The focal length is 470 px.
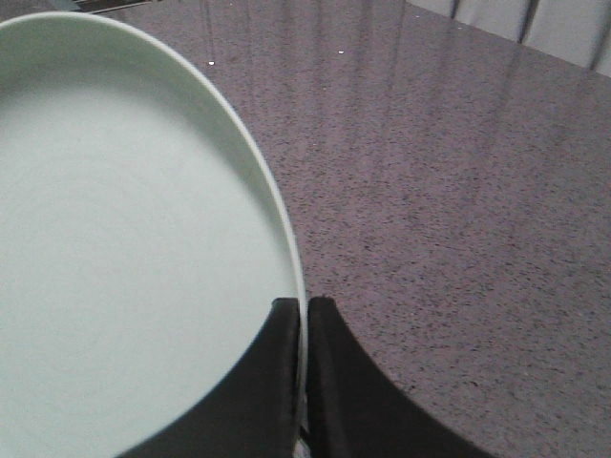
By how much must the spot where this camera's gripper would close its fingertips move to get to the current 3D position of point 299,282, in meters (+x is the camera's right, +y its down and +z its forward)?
(-0.001, -0.012, 0.000)

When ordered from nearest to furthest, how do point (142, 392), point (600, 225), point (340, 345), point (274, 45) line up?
1. point (340, 345)
2. point (142, 392)
3. point (600, 225)
4. point (274, 45)

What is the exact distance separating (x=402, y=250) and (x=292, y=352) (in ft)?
1.085

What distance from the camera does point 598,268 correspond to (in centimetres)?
39.7

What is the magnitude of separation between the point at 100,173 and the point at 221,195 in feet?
0.148

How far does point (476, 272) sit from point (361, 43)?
1.572 ft

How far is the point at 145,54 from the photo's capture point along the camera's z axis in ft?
0.471

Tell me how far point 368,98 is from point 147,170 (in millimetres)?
494

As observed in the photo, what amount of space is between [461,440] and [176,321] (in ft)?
0.344

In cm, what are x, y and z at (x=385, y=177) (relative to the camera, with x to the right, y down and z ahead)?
(8.5, -3.6, 48.4)

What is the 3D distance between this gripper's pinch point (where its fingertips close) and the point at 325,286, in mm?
259

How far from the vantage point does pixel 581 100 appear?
0.614 metres

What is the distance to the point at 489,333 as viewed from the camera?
346 mm

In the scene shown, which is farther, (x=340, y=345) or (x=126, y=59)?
(x=126, y=59)

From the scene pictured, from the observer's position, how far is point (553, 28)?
0.699 metres

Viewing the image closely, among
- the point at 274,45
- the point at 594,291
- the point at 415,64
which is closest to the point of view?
the point at 594,291

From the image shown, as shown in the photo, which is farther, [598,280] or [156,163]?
[598,280]

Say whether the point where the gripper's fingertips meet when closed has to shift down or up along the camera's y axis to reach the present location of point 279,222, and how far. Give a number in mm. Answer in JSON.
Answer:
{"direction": "up", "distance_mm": 27}

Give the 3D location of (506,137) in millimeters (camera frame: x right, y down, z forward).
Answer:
(235, -87, 546)

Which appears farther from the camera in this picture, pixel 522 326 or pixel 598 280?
pixel 598 280

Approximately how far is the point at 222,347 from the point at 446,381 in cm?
22.6

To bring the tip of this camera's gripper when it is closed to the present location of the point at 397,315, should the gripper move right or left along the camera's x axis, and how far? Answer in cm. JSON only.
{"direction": "right", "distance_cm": 7.2}

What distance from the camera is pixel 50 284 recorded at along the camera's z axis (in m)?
0.160

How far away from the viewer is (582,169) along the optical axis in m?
0.503

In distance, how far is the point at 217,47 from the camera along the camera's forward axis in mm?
727

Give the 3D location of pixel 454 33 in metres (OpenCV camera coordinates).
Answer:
(0.249, -0.294, 0.776)

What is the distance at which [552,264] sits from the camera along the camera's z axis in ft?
1.309
